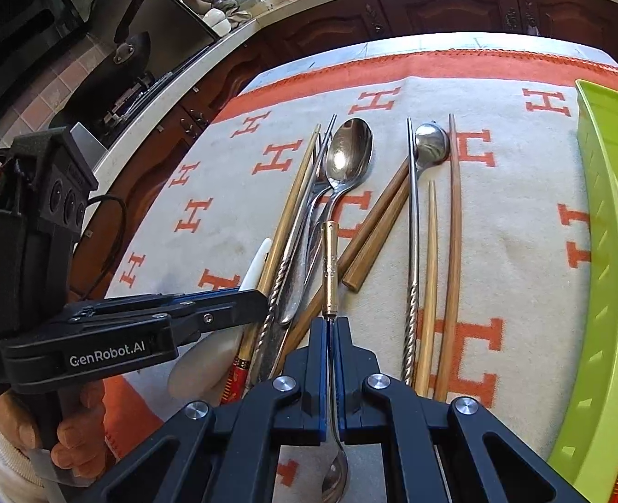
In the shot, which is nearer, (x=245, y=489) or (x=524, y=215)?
(x=245, y=489)

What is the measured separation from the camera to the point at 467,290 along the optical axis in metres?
0.130

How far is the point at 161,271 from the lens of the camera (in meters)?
0.266

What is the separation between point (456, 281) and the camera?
0.131 m

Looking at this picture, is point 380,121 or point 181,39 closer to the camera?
point 380,121

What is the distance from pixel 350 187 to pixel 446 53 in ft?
0.839

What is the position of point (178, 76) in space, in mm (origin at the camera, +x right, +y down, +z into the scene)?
(-293, -385, 487)

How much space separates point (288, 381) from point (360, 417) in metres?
0.024

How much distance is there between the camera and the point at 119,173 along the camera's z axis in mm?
400

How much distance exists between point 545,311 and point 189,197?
35.4 centimetres

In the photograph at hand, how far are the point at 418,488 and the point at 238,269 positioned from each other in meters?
0.192

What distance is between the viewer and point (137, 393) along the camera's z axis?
0.195 metres

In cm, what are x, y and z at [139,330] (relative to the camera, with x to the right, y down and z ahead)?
(-6.8, 3.1, 9.5)

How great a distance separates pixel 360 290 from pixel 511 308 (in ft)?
0.279

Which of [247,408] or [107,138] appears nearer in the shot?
[247,408]

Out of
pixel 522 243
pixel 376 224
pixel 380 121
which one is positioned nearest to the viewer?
pixel 522 243

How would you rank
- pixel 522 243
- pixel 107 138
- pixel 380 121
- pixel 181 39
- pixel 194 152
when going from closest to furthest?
pixel 522 243 < pixel 380 121 < pixel 194 152 < pixel 107 138 < pixel 181 39

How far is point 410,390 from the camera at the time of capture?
0.230 ft

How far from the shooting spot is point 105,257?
39.4cm

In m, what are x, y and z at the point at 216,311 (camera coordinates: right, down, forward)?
(-0.049, 0.031, 0.141)

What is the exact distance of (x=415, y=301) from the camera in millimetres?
134

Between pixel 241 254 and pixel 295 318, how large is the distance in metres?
0.083

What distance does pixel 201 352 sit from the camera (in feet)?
0.506
